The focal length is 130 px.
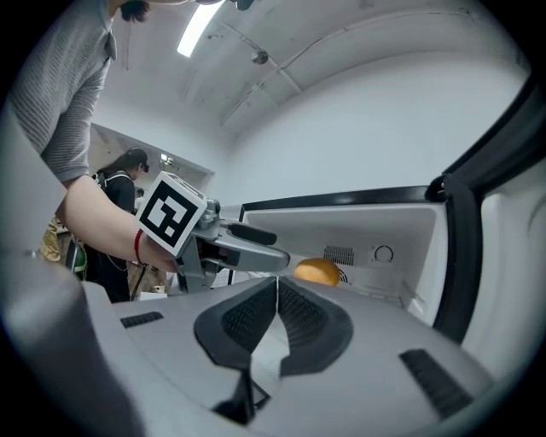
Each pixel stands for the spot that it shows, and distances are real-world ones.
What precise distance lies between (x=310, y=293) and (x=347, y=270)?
1.045ft

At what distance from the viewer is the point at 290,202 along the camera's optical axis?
0.238m

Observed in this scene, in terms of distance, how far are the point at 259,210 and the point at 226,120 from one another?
2.751 m

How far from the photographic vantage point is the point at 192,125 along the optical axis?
1894mm

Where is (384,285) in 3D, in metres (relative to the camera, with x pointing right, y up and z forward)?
(0.274, -0.181, 0.243)

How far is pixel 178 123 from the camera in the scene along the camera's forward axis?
1.718 metres

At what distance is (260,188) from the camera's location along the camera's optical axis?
1.510 m

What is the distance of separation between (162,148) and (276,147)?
1.883 m

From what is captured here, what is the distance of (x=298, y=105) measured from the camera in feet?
4.672

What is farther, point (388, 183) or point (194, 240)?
point (388, 183)

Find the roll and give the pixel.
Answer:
[318,272]

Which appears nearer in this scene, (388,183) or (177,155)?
(388,183)

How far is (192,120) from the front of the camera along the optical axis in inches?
74.22

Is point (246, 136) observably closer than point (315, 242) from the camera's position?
No

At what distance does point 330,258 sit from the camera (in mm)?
360

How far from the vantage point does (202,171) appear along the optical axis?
218.6 centimetres

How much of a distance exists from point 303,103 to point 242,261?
77.50 inches

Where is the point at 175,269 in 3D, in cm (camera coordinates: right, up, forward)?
(-13.4, -7.4, 13.9)
